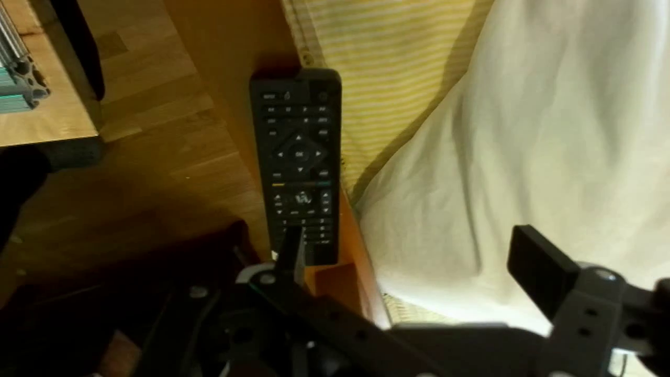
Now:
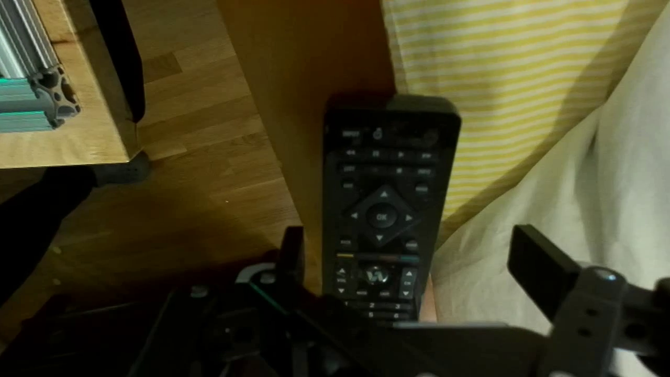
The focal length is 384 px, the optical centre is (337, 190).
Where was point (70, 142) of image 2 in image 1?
[44, 120]
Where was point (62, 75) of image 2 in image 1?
[32, 63]
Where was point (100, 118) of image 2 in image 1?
[69, 98]
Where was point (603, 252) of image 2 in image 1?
[466, 174]
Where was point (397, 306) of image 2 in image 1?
[321, 220]
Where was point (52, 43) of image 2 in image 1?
[21, 35]
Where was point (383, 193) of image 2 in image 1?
[297, 137]
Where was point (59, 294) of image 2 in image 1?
[22, 284]
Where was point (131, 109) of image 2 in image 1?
[94, 89]
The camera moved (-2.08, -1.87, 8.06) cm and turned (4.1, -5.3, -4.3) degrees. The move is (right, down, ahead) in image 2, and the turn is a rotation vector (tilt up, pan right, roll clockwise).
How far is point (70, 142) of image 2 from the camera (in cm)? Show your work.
Match in image 1: (44, 120)
Lens distortion: small
With the camera's turn undone = (44, 120) rotated by (-4.1, 5.3, 4.3) degrees = (104, 133)
Shift in x = 104 − 70 = 34 px
Pixels from centre = 104 − 337 = -233 px
Depth = (focal length × move right − pixels from centre × move ahead) / shift = (384 × (-2.08) − (-233) × 8.06) / 34 = (-798.72 − (-1877.98)) / 34 = 1079.26 / 34 = 31.7 cm
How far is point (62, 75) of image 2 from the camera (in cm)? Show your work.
Match in image 1: (32, 63)
Lens distortion: small
With the camera's turn undone = (32, 63) rotated by (-4.1, 5.3, 4.3) degrees = (100, 81)
Shift in x = 100 − 62 = 38 px
Pixels from centre = 100 − 337 = -237 px
Depth = (focal length × move right − pixels from centre × move ahead) / shift = (384 × (-2.08) − (-237) × 8.06) / 38 = (-798.72 − (-1910.22)) / 38 = 1111.5 / 38 = 29.2 cm
